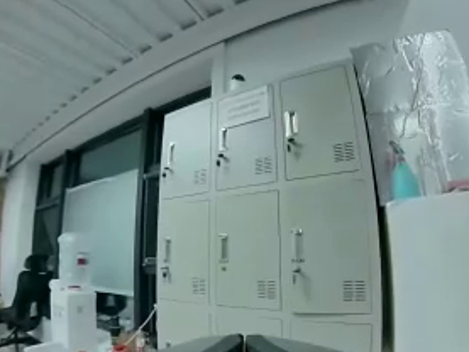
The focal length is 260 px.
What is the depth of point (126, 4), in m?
1.50
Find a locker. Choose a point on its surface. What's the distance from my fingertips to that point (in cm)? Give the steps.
Where the fingertips would meet: at (230, 330), depth ≈ 10.7 cm
Locker: at (315, 102), depth ≈ 90.1 cm
Forward = object depth - fingertip depth = 90.1 - 10.7 = 79.4 cm
Right of the fingertips ≈ 26.6 cm
Down from the fingertips ≈ -45.5 cm
Distance = sqrt(forward^2 + right^2 + down^2) = sqrt(79.4^2 + 26.6^2 + (-45.5)^2) = 95.3 cm
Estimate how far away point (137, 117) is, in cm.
260.3
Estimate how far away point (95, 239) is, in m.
2.66
